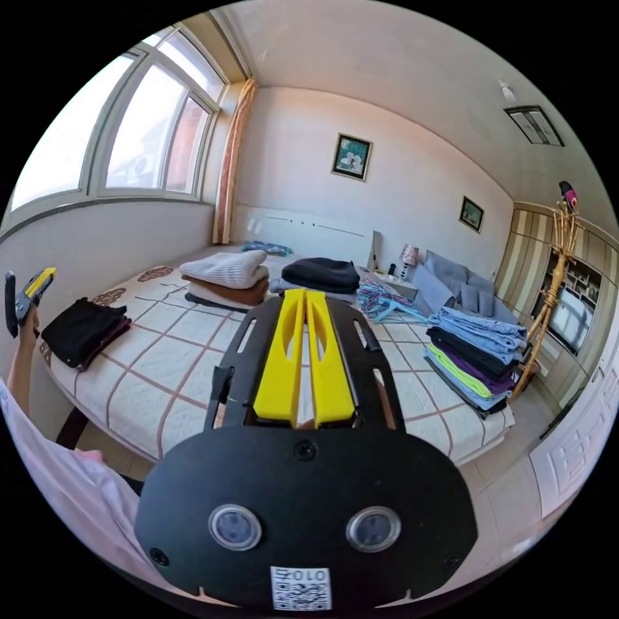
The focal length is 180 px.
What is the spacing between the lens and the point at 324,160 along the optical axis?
56.58 inches

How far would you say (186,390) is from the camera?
301mm

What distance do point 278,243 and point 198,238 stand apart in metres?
0.79

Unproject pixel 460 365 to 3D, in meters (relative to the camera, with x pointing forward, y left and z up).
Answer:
(0.423, -0.454, -0.148)

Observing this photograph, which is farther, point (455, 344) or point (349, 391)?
point (455, 344)

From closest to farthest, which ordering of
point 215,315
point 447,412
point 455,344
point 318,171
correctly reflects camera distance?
point 447,412 → point 455,344 → point 215,315 → point 318,171

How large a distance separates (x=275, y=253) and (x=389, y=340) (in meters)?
1.30

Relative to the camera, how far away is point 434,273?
1708 millimetres

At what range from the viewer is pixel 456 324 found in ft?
1.51

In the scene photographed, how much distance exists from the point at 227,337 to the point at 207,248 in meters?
1.30

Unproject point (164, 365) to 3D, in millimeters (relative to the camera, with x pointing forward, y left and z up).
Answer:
(330, 339, -115)

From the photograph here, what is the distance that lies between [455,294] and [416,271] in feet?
1.93

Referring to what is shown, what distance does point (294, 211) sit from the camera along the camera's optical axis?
1669 millimetres

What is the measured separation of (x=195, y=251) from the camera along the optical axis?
127.7 centimetres

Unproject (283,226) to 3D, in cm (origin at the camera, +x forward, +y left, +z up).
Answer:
(171.0, 27.3, 91.1)

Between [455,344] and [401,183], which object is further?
[401,183]

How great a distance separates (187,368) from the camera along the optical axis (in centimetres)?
34.8

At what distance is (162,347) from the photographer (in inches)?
14.74

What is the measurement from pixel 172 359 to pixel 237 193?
1.86m

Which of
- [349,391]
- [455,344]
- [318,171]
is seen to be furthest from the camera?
[318,171]

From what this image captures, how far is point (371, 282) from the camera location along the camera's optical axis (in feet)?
3.25

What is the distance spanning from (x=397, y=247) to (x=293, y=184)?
1316 mm
